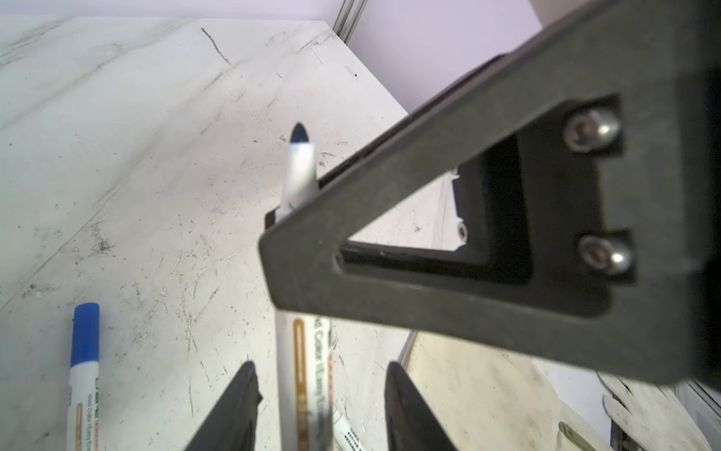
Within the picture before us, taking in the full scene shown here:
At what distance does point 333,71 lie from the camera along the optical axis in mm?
493

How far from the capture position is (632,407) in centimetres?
43.3

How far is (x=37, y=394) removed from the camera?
15.9 centimetres

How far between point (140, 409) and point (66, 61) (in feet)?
1.003

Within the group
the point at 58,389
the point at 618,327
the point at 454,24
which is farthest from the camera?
the point at 454,24

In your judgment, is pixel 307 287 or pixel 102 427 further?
pixel 102 427

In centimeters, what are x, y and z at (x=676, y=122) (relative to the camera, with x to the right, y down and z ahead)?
(4.7, -1.5, 5.1)

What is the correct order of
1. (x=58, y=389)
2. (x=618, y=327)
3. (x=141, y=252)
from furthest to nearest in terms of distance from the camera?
(x=141, y=252) → (x=58, y=389) → (x=618, y=327)

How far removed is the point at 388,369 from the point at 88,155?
29.0 centimetres

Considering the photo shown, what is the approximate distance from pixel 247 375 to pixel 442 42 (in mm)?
587

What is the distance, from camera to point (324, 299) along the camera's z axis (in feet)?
0.208

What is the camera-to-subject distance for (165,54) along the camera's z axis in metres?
0.324

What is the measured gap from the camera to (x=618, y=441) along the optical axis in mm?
397

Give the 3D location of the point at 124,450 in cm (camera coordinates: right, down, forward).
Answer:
(-13.8, 12.3, 17.0)

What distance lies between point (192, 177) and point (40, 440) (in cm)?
19.3

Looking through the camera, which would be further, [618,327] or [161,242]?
[161,242]

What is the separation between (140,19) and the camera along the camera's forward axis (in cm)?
33.0

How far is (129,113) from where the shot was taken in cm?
26.7

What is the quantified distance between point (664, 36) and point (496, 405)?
13.35 inches

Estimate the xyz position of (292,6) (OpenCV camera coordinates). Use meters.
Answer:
(-0.119, -0.353, 0.493)

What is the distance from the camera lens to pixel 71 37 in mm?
271

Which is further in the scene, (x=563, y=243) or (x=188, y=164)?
(x=188, y=164)
